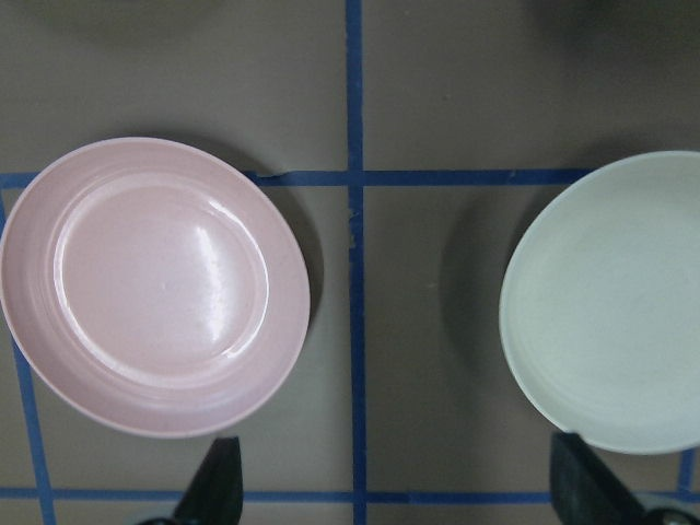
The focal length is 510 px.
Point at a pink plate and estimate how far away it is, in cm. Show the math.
Position in the image: (154, 270)
Endpoints: (40, 173), (266, 399)
Span in pixels = sqrt((266 - 40)^2 + (399 - 173)^2) = 320 px
Real span ≈ 19.9 cm
Distance = focal length * real span / span in pixels = 510 * 19.9 / 320 = 31.7 cm
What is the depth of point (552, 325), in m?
0.324
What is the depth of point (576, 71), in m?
0.298
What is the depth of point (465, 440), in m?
0.357
